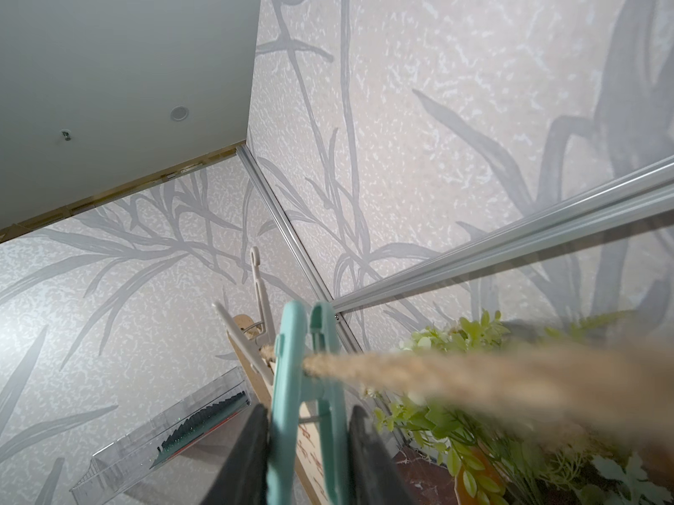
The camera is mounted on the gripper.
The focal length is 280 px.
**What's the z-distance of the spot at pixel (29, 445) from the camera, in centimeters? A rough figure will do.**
54 cm.

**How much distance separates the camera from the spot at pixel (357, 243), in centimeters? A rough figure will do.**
63 cm.

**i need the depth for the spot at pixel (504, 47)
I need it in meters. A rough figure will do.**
0.29 m.

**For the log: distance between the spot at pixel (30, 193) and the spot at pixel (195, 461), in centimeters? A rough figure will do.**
199 cm.

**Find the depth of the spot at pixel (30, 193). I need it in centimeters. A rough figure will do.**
156 cm.

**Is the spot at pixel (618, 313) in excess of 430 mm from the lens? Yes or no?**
No.

